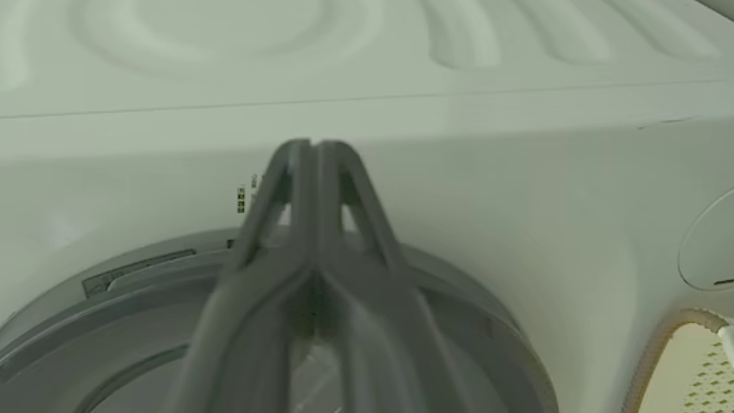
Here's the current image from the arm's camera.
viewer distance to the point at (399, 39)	46.6 centimeters
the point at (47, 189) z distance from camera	33.5 centimeters
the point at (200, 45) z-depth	43.0 centimeters
